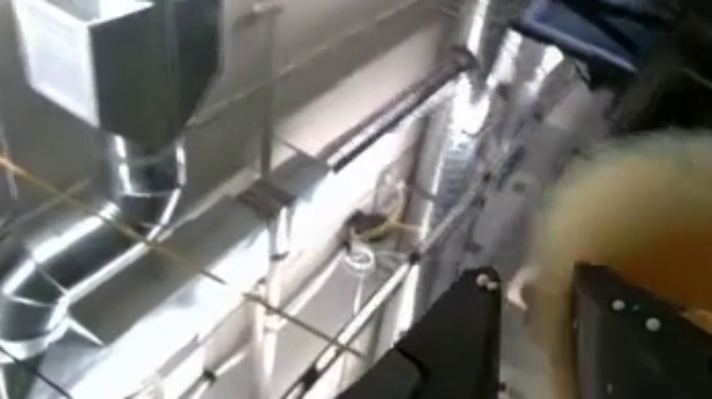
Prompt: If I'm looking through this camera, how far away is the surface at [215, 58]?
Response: about 3285 millimeters

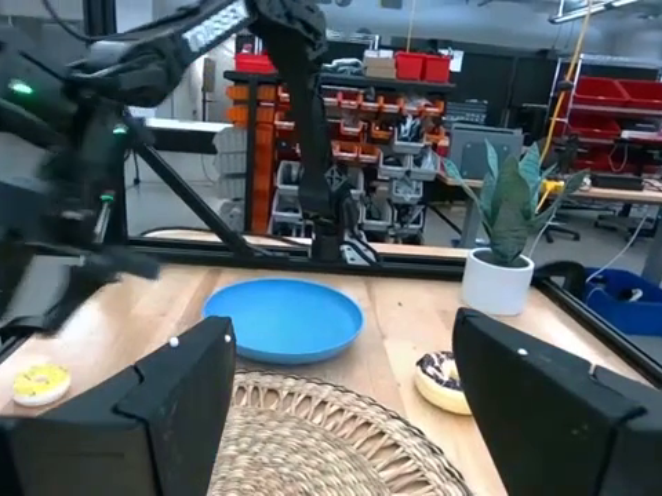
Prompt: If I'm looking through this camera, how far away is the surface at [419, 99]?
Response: about 2150 millimeters

